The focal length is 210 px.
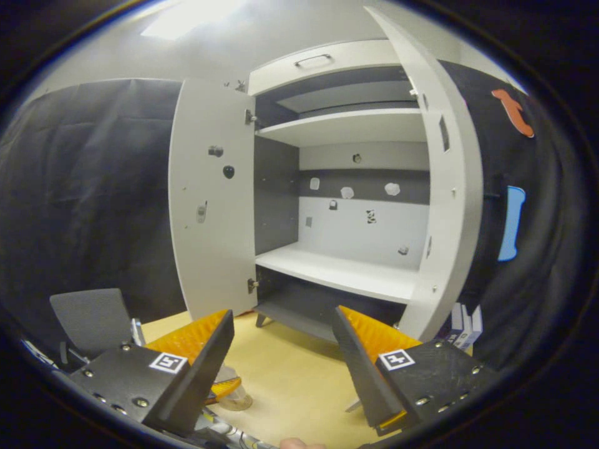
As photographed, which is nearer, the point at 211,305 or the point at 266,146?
the point at 211,305

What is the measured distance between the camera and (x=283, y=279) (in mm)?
694

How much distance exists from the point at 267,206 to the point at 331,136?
311 millimetres

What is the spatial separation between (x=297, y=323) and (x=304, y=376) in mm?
203

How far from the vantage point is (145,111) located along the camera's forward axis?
1.579 feet

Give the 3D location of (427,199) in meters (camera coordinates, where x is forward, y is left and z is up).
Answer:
(0.481, -0.371, 0.081)

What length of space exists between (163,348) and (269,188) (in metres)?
0.567

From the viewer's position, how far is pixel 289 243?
2.371ft

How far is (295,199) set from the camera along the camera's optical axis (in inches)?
27.88

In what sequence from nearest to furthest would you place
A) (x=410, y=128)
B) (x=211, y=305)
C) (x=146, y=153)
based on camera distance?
1. (x=410, y=128)
2. (x=211, y=305)
3. (x=146, y=153)

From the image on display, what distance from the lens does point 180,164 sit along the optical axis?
1.155 ft

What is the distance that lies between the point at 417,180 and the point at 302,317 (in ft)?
1.872

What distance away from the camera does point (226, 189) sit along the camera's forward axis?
18.25 inches

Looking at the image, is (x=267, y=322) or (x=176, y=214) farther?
(x=267, y=322)

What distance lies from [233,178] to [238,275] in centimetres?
30.4

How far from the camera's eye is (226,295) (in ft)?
1.602

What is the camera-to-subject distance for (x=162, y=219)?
2.117 ft

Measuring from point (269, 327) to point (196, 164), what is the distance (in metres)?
0.672

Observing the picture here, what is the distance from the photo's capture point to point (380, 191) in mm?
564

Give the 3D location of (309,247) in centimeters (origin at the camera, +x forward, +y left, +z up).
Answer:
(73.0, -3.9, -9.6)

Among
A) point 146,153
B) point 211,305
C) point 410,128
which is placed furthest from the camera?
point 146,153

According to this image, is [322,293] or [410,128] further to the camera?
[322,293]

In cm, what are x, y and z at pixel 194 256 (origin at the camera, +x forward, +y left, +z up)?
(40.7, 24.1, -8.5)
